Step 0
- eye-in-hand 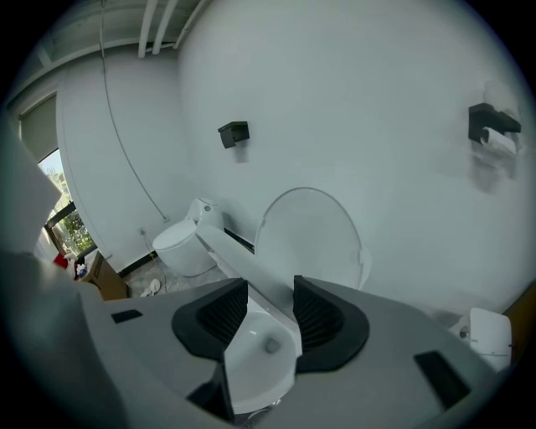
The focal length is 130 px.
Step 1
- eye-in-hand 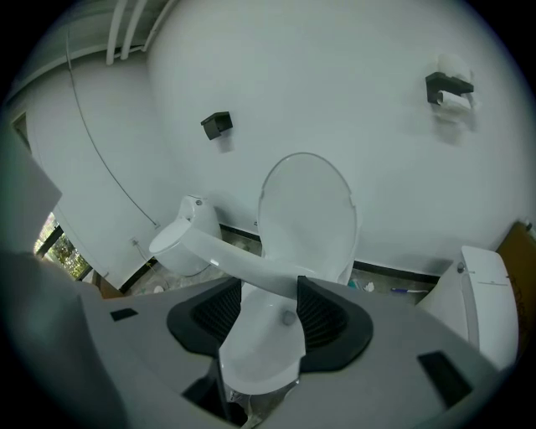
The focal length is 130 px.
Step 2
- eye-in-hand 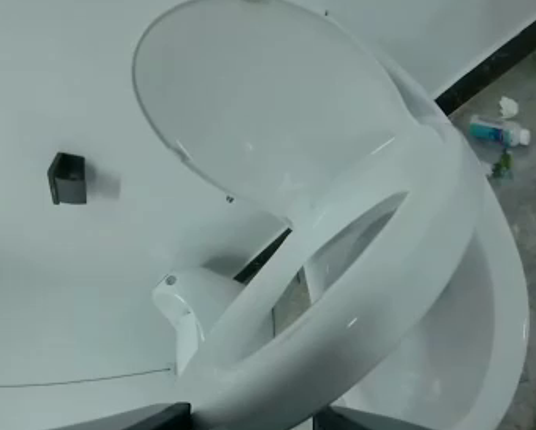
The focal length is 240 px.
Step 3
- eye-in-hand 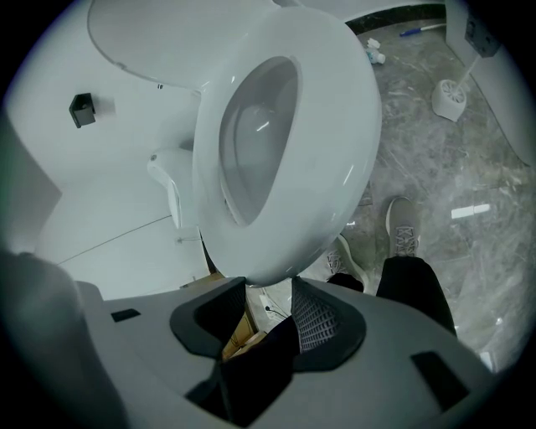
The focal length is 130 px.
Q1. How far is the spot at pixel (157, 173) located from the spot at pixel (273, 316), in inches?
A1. 57.9 inches.

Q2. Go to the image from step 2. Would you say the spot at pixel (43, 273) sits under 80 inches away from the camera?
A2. Yes.

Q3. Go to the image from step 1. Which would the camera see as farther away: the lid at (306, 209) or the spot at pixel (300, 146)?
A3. The spot at pixel (300, 146).

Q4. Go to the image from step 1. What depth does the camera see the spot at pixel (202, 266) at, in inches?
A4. 40.3 inches.

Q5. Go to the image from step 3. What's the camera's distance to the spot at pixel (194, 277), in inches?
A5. 56.6 inches.

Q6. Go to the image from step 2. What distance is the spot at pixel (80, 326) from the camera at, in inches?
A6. 46.1 inches.

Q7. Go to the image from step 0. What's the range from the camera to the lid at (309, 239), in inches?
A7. 11.7 inches.

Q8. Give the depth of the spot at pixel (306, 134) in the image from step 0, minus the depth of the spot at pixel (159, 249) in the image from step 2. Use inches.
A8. -29.3 inches.

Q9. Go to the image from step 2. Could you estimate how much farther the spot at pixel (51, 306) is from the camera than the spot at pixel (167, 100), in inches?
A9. 29.7 inches.

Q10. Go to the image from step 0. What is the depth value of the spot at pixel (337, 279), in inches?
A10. 10.4 inches.

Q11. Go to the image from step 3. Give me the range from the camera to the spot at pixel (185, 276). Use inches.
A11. 53.9 inches.

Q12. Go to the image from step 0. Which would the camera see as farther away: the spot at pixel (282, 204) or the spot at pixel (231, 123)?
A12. The spot at pixel (231, 123).

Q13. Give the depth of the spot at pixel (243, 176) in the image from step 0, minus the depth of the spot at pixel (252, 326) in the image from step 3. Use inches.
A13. -10.9 inches.

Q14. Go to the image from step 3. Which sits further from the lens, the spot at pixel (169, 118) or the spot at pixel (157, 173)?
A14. The spot at pixel (157, 173).

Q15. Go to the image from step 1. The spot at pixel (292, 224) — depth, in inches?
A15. 16.5 inches.

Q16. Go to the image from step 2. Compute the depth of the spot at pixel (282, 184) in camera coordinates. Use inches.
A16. 19.0 inches.

